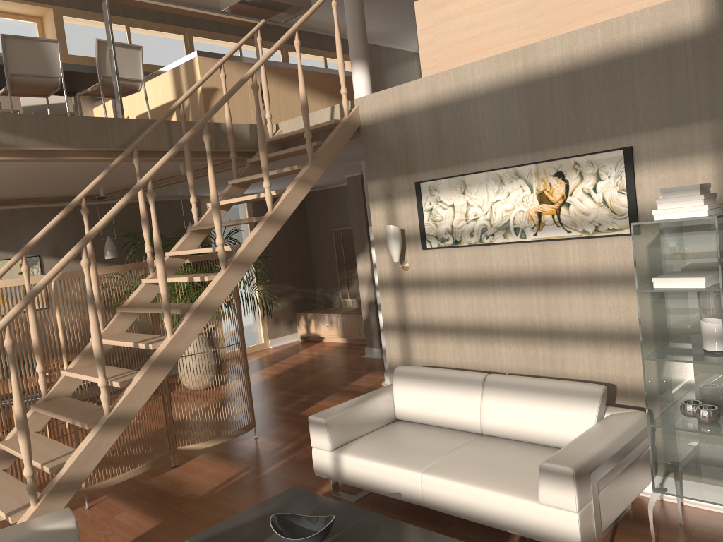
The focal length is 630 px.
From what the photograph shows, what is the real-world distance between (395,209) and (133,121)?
2.04 metres

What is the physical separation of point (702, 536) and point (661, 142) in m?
2.02

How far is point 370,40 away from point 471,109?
812 centimetres

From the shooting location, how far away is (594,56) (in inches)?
139

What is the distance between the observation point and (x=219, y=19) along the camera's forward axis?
17.3 ft

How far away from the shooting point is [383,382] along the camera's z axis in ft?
22.3

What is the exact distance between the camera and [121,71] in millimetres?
5353

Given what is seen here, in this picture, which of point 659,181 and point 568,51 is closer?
point 659,181

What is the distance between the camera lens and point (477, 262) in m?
4.24

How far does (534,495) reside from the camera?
2.93m

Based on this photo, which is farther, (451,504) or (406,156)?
(406,156)

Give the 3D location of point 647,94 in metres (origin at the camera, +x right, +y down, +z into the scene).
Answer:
(1.53, -0.95, 3.36)

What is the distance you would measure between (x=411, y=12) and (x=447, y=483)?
8823 millimetres

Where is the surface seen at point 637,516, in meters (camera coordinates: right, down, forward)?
(1.49, 1.33, 3.38)

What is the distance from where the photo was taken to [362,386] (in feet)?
22.3

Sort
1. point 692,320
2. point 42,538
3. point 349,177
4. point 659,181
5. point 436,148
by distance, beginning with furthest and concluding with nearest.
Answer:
point 349,177
point 436,148
point 659,181
point 692,320
point 42,538

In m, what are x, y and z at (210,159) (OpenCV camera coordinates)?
(-0.93, -0.69, 3.86)

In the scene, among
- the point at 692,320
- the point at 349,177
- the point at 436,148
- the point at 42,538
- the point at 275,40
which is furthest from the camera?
the point at 275,40

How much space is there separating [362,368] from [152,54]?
5072mm

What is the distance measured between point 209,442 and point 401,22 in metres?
8.24

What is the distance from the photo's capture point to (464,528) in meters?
3.47

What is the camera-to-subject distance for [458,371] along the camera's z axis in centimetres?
398
